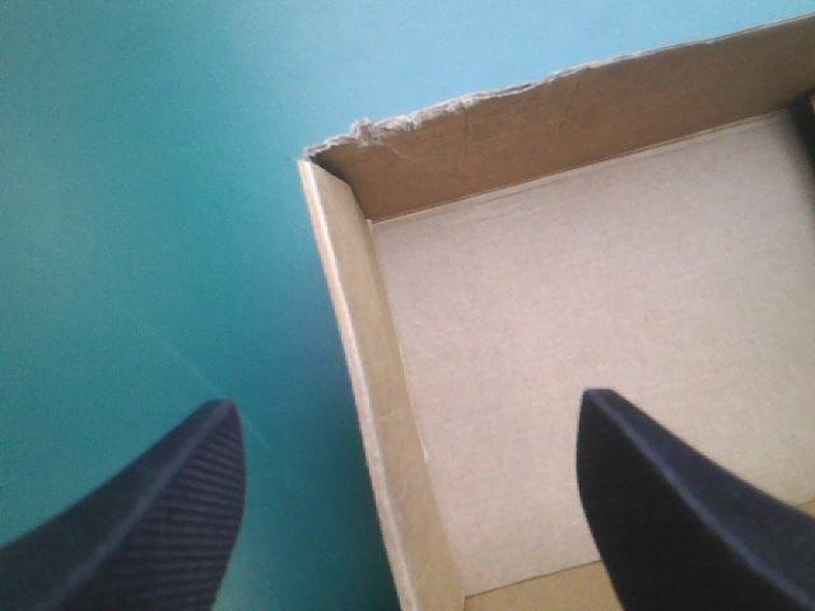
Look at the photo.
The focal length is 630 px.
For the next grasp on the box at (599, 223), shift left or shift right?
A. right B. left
A. right

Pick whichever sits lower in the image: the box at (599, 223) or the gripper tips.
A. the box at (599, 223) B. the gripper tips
B. the gripper tips

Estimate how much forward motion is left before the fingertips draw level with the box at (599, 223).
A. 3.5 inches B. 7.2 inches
B. 7.2 inches

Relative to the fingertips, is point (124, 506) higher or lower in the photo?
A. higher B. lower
B. lower

